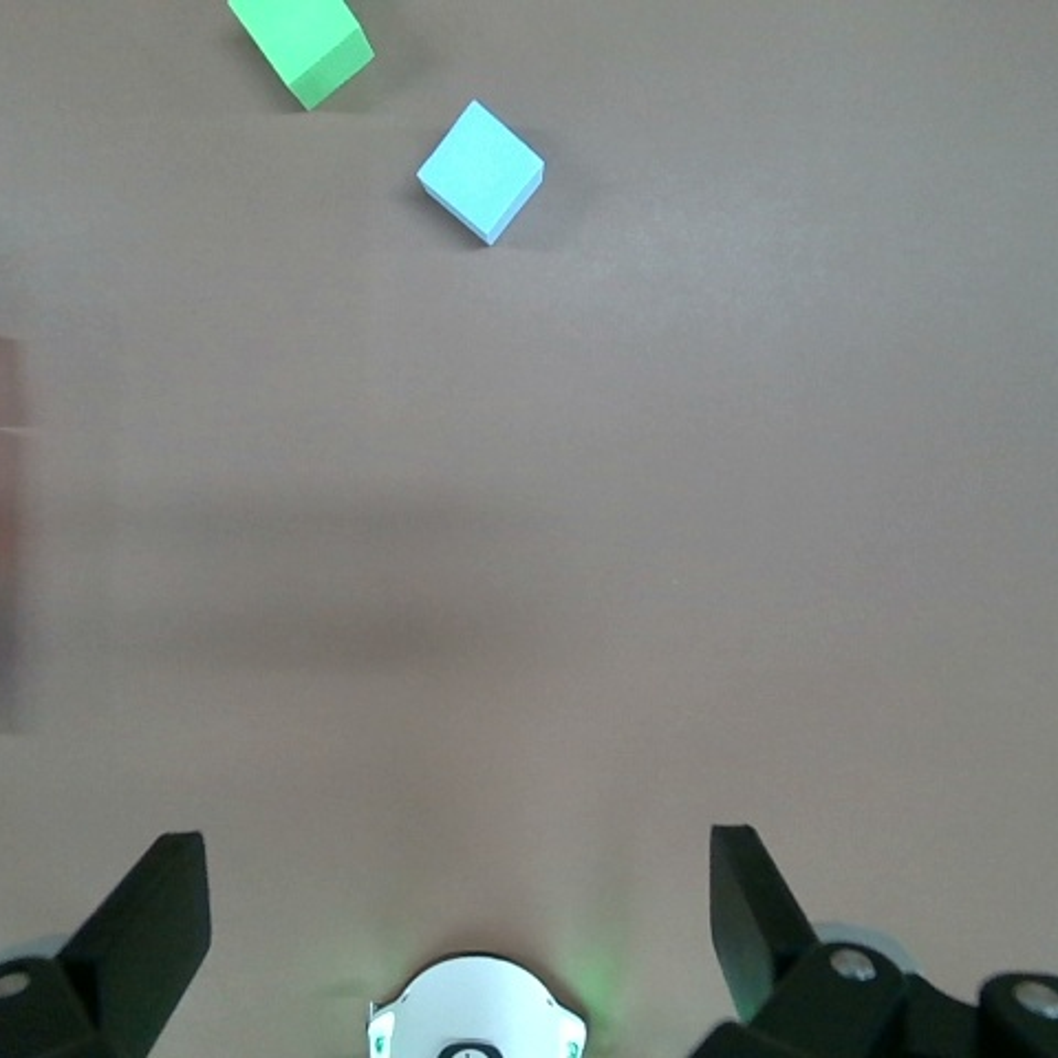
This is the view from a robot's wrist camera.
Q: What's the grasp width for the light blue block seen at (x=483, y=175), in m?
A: roughly 0.065 m
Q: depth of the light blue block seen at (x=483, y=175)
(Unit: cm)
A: roughly 55.1 cm
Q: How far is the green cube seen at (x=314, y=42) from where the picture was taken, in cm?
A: roughly 53.4 cm
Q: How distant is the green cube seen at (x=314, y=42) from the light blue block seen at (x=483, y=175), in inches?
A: roughly 5.2 in
